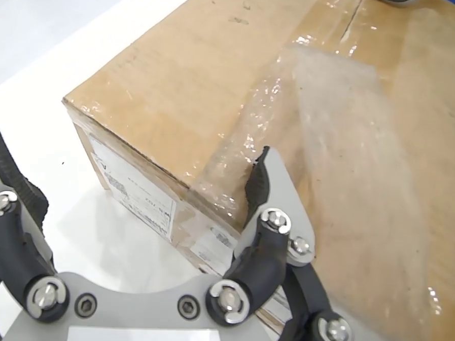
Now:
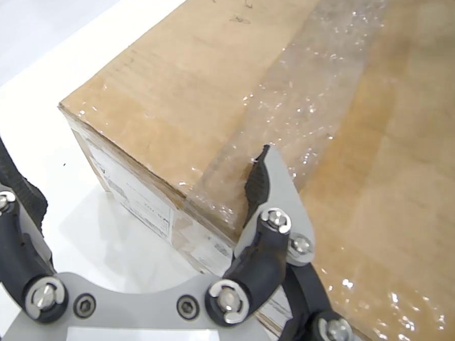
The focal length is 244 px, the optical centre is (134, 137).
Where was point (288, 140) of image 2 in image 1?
[286, 134]
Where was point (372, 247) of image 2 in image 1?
[368, 235]
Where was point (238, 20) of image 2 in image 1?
[237, 20]
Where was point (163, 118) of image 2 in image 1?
[166, 112]
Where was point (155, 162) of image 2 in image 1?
[158, 155]
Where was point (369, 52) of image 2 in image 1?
[362, 52]
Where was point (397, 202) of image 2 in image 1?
[391, 193]
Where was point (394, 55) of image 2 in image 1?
[386, 55]
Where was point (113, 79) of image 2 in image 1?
[116, 75]
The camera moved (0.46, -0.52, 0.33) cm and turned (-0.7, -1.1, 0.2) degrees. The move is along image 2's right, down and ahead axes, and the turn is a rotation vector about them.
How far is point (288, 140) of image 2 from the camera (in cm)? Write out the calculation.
In image 1: (286, 134)
Lens distortion: small
Without the rotation = (286, 134) rotated by (0.7, 1.1, -0.2) degrees = (293, 130)
Shift in y = 130 − 140 = -10 px
Pixels from centre = 130 − 137 = -7 px
Depth = (focal length × move down − pixels from centre × move ahead) / shift = (244 × (-0.52) − (-7) × 0.33) / (-10) = (-126.88 − (-2.31)) / (-10) = -124.57 / (-10) = 12.5 cm
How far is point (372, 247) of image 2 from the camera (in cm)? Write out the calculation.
In image 1: (368, 235)
Lens distortion: too large to triangulate
Depth ≈ 9.7 cm
